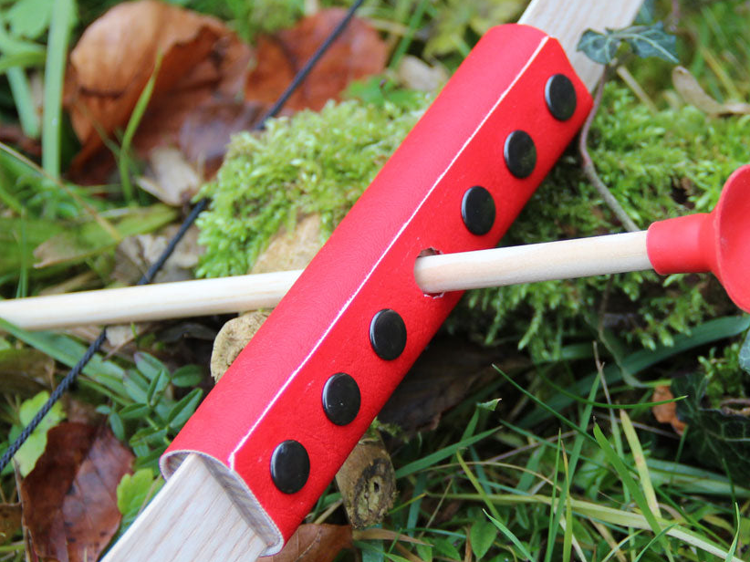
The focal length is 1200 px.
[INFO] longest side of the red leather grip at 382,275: 5.1 inches.
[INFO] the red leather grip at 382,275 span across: 1.3 inches.
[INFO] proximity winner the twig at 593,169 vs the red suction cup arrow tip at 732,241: The red suction cup arrow tip.
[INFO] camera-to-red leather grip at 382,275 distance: 11.0 inches.
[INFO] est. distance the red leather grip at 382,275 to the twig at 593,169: 3.1 inches.
